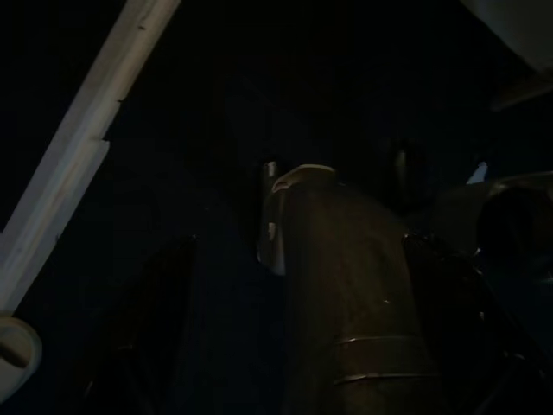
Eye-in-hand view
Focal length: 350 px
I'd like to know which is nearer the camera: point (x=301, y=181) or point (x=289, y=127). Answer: That's point (x=301, y=181).
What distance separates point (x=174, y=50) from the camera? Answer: The camera is 54.1 centimeters from point (x=174, y=50).
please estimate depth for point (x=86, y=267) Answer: It's about 55.8 centimeters away.
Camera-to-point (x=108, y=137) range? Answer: It's about 53.4 centimeters away.
